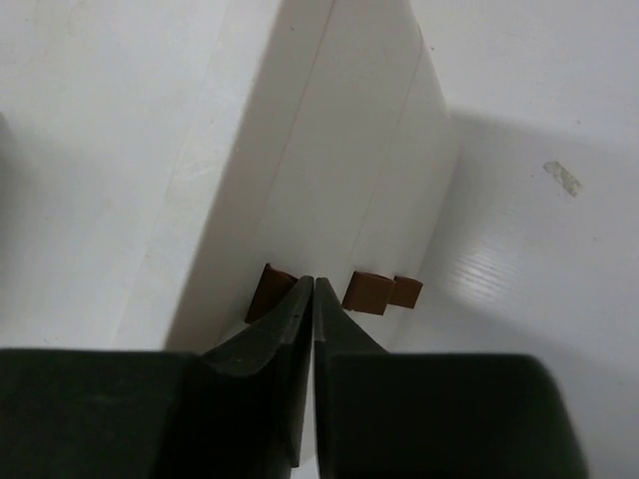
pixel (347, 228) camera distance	169mm
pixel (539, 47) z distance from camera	297mm
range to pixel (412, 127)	201mm
